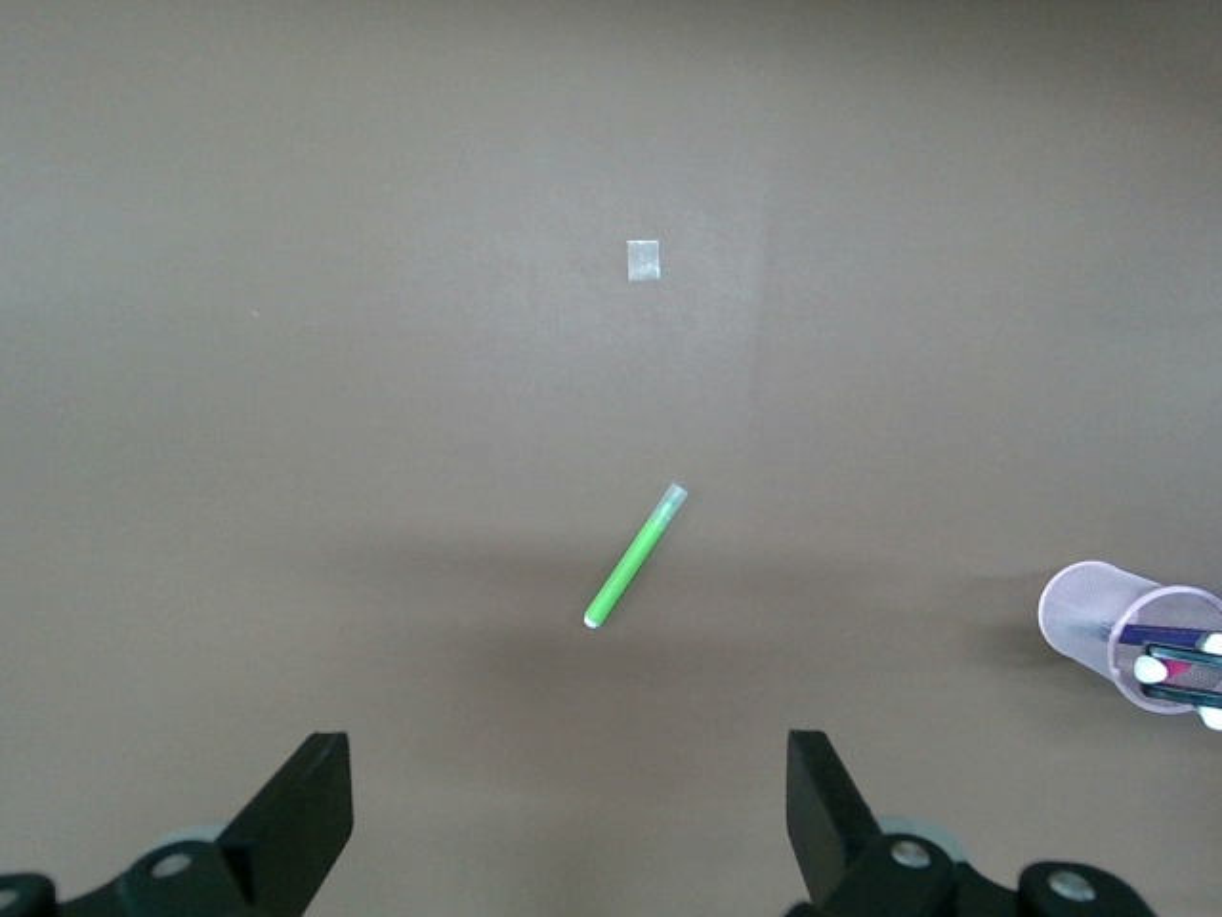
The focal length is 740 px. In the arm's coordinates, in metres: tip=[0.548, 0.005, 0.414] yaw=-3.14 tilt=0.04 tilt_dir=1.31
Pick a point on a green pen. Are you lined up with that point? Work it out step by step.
Green pen: at (632, 556)
Spot straight below the gripper: (609, 478)
Offset right in the picture ≈ 0.017 m
Offset up in the picture ≈ -0.060 m
Picture right, in the arm's axes = (cos(yaw), sin(yaw)) = (cos(-3.14), sin(-3.14)) = (-1.000, -0.002)
Picture up, in the arm's axes = (-sin(yaw), cos(yaw)) = (0.002, -1.000)
Move = offset right × picture right + offset up × picture up = 0.017 × (-1.000, -0.002) + (-0.060) × (0.002, -1.000) = (-0.017, 0.060) m
New position = tip + move = (0.548, 0.005) + (-0.017, 0.060) = (0.531, 0.065) m
Distance to move = √((-0.017)² + 0.060²) = 0.062 m
Lined up (within 0.02 m)? 0.062 ≥ 0.02, so no
